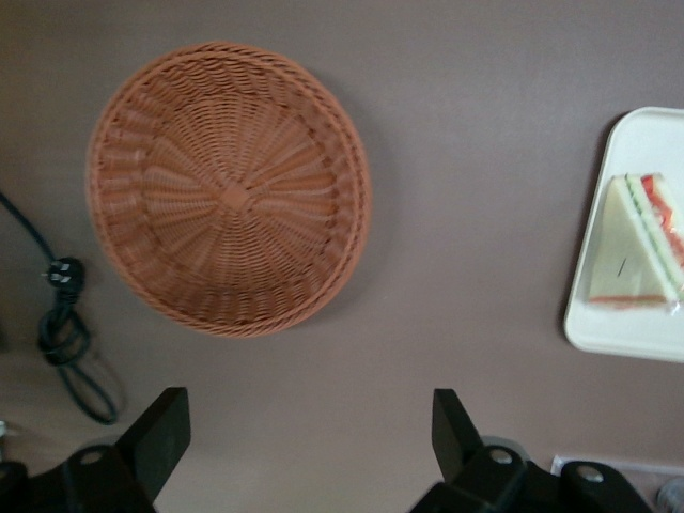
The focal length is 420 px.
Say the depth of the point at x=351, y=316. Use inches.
19.5 in.

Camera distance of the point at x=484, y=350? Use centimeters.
49.4 cm.

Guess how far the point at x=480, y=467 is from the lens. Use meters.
0.100 m.

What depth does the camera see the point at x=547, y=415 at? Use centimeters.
50.9 cm.

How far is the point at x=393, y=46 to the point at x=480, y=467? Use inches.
16.5 in.

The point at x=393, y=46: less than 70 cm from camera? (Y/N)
Y.

